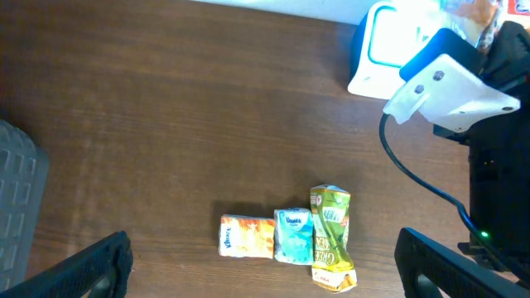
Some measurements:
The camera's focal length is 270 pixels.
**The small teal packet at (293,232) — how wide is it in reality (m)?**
0.051 m

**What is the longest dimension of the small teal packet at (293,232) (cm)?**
7.4 cm

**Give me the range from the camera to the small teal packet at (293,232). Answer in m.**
0.368 m

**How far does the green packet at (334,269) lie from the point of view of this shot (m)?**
0.348 m

